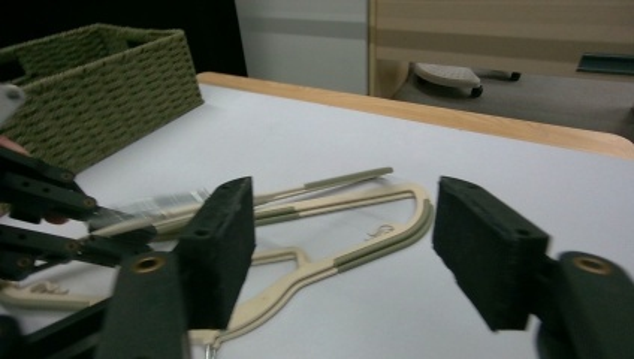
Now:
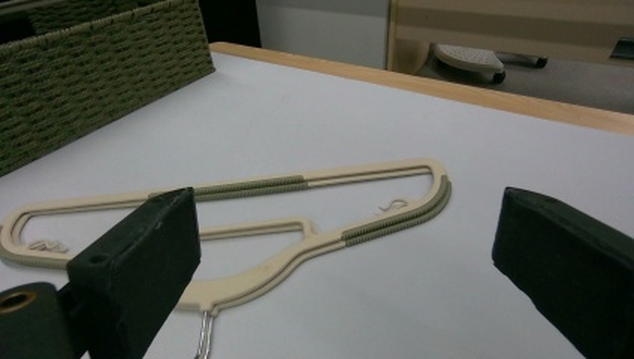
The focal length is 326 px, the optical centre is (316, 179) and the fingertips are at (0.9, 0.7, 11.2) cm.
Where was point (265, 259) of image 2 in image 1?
[262, 289]
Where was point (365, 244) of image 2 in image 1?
[356, 269]
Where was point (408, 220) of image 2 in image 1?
[395, 244]
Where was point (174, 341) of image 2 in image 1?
out of view
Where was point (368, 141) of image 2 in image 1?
[354, 168]
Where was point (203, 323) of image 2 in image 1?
[206, 356]
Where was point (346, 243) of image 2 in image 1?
[338, 269]
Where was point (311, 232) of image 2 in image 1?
[305, 261]
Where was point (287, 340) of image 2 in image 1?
out of view
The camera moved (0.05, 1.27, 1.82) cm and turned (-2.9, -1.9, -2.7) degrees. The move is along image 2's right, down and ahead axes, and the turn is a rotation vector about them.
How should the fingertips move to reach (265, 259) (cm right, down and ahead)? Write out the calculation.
In image 1: (262, 289)
Lens distortion: small
Corrected for the turn = (262, 289) rotated by (2.9, 1.9, 2.7) degrees = (269, 268)
Shift in y = 268 − 259 = 9 px, too small to triangulate
Depth by eye ≈ 25.2 cm
Right of the camera = (x − centre x) × depth ÷ focal length = (265 − 316) × 25.2 ÷ 326 = -3.9 cm
Down from the camera = (y − centre y) × depth ÷ focal length = (259 − 179) × 25.2 ÷ 326 = 6.2 cm
Offset = (right, down, depth) − fingertips = (-3.9, 6.2, 25.2) − (0.9, 0.7, 11.2) = (-4.8, 5.5, 14.0) cm
Between the fingers? no
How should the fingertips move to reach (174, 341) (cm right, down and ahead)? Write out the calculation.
In image 1: out of view, so can't triangulate
Depth by eye ≈ 20.9 cm
Right of the camera = (x − centre x) × depth ÷ focal length = (174 − 316) × 20.9 ÷ 326 = -9.1 cm
Down from the camera = (y − centre y) × depth ÷ focal length = (341 − 179) × 20.9 ÷ 326 = 10.4 cm
Offset = (right, down, depth) − fingertips = (-9.1, 10.4, 20.9) − (0.9, 0.7, 11.2) = (-10.0, 9.7, 9.7) cm
Between the fingers? no
